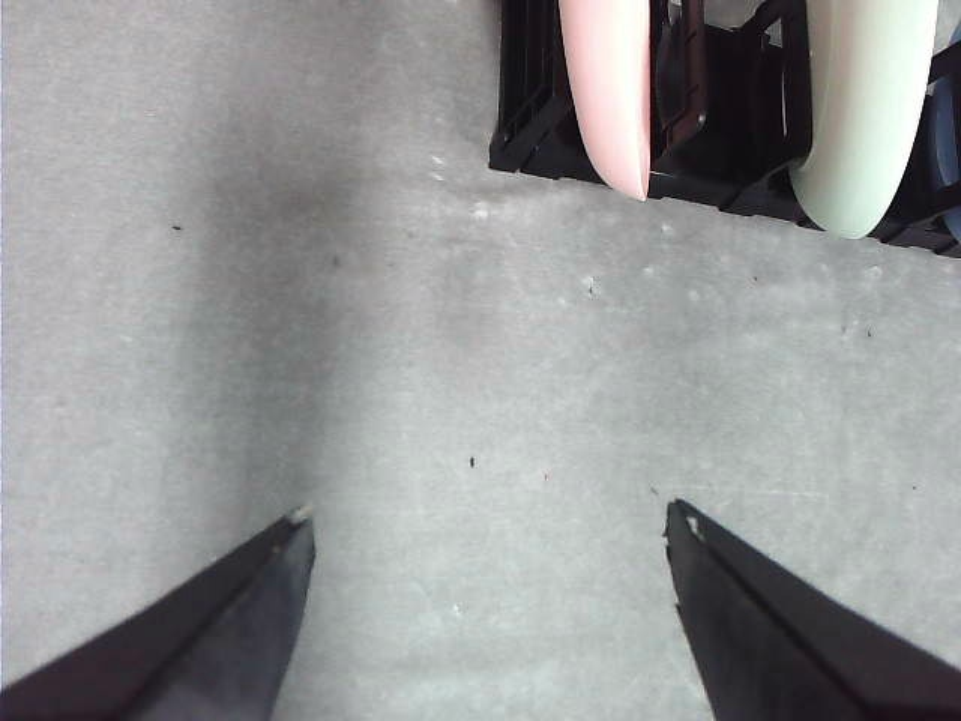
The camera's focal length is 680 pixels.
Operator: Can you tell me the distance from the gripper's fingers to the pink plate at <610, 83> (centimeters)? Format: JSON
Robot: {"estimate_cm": 21.4}
